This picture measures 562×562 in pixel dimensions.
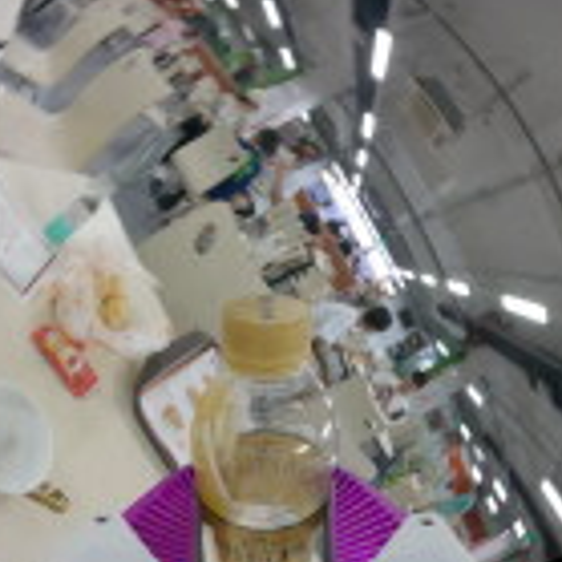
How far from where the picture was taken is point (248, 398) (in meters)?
0.10

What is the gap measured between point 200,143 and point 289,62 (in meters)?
5.96

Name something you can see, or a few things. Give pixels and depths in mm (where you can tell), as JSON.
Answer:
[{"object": "glass jar", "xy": [268, 475]}, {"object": "clear plastic bottle", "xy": [268, 446]}, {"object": "small red packet", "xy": [66, 365], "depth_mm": 305}, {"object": "white cup", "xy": [6, 442], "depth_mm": 189}, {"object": "white tray", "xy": [18, 236], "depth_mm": 325}]

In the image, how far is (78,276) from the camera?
332mm

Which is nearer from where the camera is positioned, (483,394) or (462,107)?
(462,107)

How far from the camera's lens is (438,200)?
5.89m

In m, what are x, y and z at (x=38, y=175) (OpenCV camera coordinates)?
(-0.347, -0.168, 0.407)

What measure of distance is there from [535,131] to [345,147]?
503.0 cm

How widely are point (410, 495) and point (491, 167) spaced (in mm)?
4081

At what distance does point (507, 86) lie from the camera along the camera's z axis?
270.6cm

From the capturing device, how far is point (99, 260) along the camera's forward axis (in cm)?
39.6

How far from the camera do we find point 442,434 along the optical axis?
6.72 m

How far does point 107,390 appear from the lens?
1.161 ft

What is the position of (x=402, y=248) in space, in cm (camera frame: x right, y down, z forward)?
(269.2, -77.6, 755.4)

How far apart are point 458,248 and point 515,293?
5.352ft

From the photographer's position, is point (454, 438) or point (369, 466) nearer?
point (369, 466)

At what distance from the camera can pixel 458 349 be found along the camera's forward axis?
21.632 feet

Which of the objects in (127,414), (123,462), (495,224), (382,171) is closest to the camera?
(123,462)
